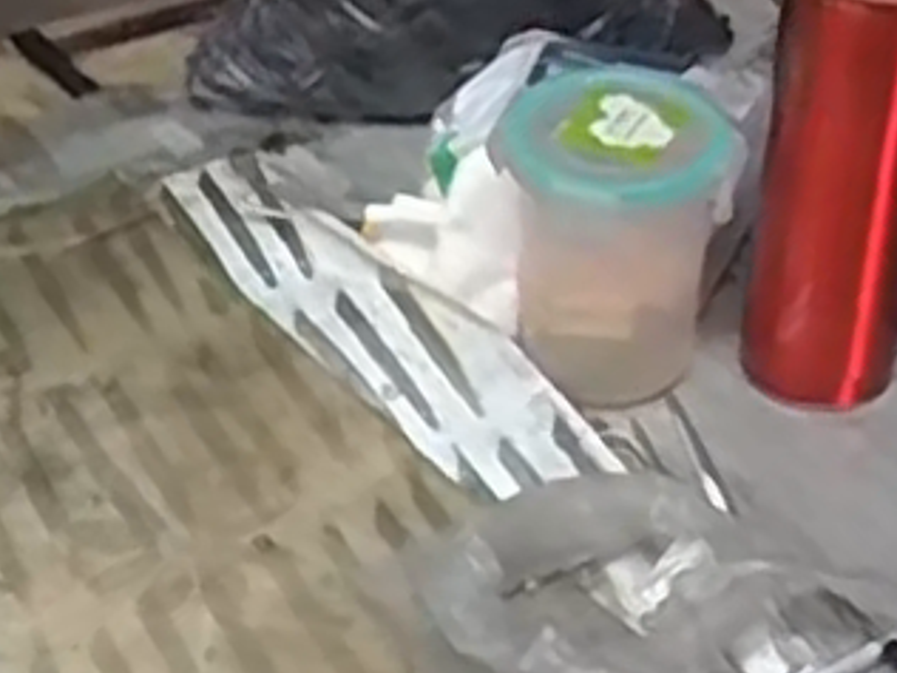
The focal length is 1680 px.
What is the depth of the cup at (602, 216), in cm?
60.6
